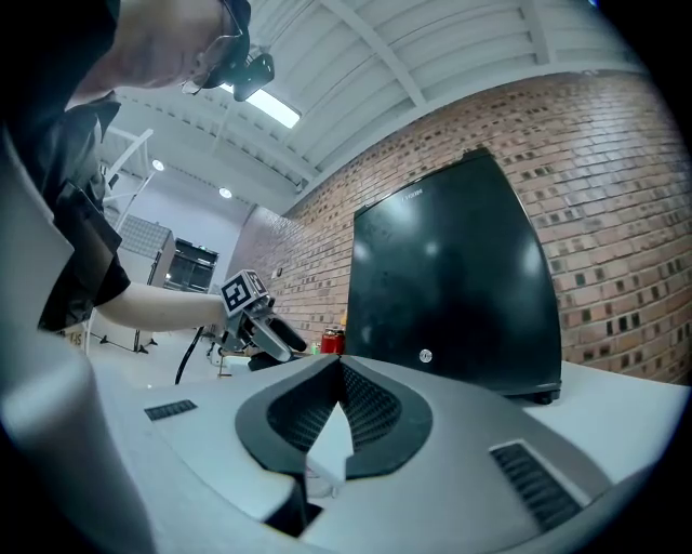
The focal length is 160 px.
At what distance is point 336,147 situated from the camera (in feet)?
5.705

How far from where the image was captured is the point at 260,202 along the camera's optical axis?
7.326 ft

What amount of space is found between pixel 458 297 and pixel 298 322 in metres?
1.170

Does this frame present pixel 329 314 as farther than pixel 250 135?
No

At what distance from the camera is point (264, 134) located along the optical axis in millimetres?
1506

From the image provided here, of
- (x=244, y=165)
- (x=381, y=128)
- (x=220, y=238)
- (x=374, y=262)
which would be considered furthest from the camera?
(x=220, y=238)

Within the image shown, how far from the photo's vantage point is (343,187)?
54.82 inches

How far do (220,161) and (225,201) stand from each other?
4.515m

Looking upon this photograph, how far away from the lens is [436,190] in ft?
1.013

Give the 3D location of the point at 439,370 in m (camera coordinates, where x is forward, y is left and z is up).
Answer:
(0.216, -0.148, -0.150)

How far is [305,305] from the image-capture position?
1.223 meters

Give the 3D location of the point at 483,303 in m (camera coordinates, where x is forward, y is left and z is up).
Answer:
(0.202, -0.209, -0.042)

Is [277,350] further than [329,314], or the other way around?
[329,314]

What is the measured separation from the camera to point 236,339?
0.271 m

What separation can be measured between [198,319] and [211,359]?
9.579 ft

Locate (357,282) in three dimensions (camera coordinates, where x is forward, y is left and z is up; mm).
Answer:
(410, -30, -18)

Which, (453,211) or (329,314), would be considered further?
(329,314)

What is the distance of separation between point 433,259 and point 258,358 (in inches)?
15.28

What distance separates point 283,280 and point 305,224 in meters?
0.640

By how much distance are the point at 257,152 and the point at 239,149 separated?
27.9 centimetres

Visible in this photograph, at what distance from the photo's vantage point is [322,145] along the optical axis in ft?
5.632

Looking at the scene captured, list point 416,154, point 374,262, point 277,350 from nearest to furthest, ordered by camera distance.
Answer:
point 277,350 < point 374,262 < point 416,154

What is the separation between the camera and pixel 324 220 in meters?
1.418
